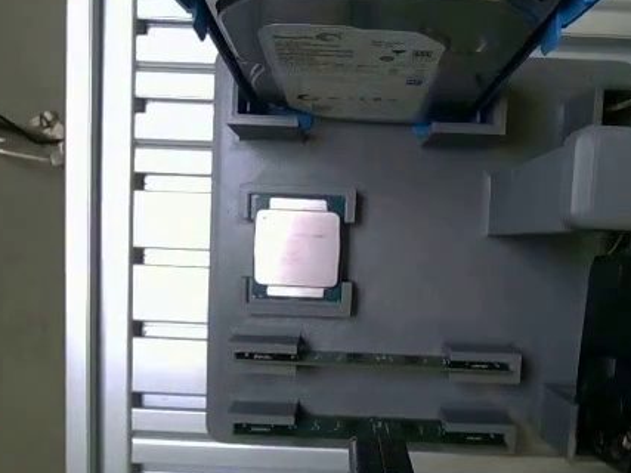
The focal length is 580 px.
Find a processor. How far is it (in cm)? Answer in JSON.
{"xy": [294, 246], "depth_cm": 29.0}
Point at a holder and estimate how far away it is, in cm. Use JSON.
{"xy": [452, 297], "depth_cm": 30.4}
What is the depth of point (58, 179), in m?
1.144
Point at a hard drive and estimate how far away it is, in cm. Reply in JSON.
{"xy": [349, 53], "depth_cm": 19.7}
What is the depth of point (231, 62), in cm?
21.8
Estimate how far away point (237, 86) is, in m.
0.250
